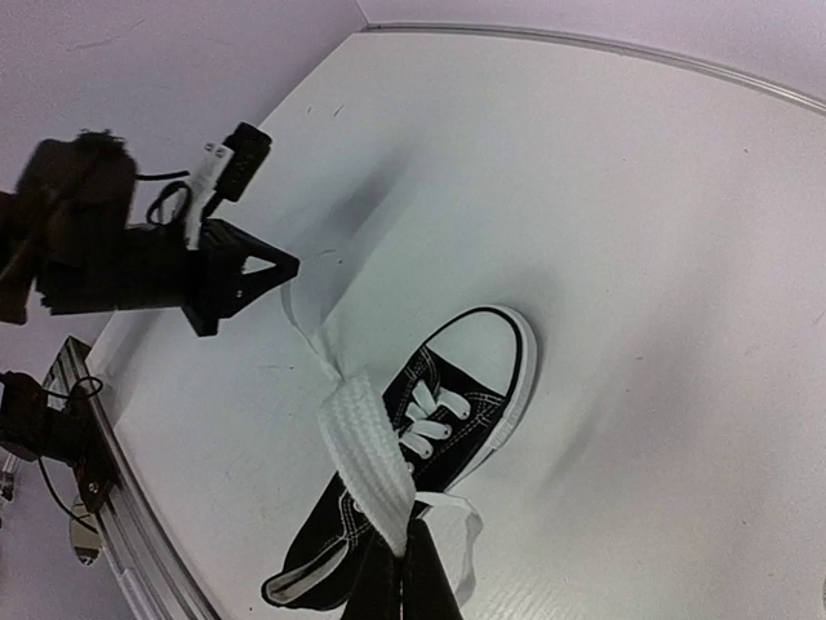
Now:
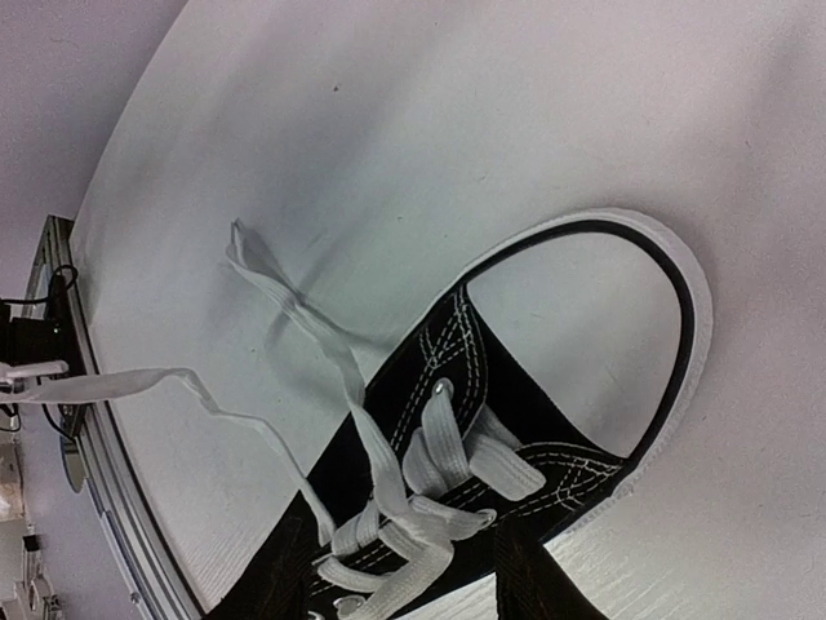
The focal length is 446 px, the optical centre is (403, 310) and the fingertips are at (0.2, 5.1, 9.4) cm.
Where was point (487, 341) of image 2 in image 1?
[438, 360]
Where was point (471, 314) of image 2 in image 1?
[430, 352]
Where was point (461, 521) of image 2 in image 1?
[436, 428]
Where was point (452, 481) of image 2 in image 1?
[431, 412]
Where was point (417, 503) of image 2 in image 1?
[417, 422]
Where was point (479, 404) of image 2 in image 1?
[437, 384]
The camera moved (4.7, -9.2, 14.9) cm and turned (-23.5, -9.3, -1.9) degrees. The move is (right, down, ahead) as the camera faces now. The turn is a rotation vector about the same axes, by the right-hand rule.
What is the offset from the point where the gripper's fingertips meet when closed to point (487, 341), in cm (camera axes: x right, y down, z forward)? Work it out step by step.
In image 1: (438, 360)
Lens distortion: small
Corrected for the turn = (438, 360) rotated by (23.5, 9.3, 1.9) degrees = (518, 174)
Disparity in y = 174 - 341 = -167 px
Pixels from centre = 174 - 310 = -136 px
Depth = (focal length * move down - pixels from centre * move ahead) / disparity = (446 * (-9.2) - (-136) * 14.9) / (-167) = (-4103.2 - (-2026.4)) / (-167) = -2076.8 / (-167) = 12.4 cm
Right of the camera = (x - centre x) * depth / focal length = (487 - 403) * 12.4 / 446 = 2.3 cm
Down from the camera = (y - centre y) * depth / focal length = (341 - 310) * 12.4 / 446 = 0.9 cm
Offset = (right, down, depth) - fingertips = (2.3, 0.9, 12.4) - (0.2, 5.1, 9.4) = (2.1, -4.2, 3.0) cm
Would the fingertips close on that exact spot? no
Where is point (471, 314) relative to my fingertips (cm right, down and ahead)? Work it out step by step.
In image 1: (430, 352)
Lens distortion: small
Corrected for the turn = (430, 352) rotated by (23.5, 9.3, 1.9) degrees = (510, 165)
Disparity in y = 165 - 314 = -149 px
Pixels from centre = 165 - 310 = -145 px
Depth = (focal length * move down - pixels from centre * move ahead) / disparity = (446 * (-9.2) - (-145) * 14.9) / (-149) = (-4103.2 - (-2160.5)) / (-149) = -1942.7 / (-149) = 13.0 cm
Right of the camera = (x - centre x) * depth / focal length = (471 - 403) * 13.0 / 446 = 2.0 cm
Down from the camera = (y - centre y) * depth / focal length = (314 - 310) * 13.0 / 446 = 0.1 cm
Offset = (right, down, depth) - fingertips = (2.0, 0.1, 13.0) - (0.2, 5.1, 9.4) = (1.8, -5.0, 3.6) cm
Would the fingertips close on that exact spot? no
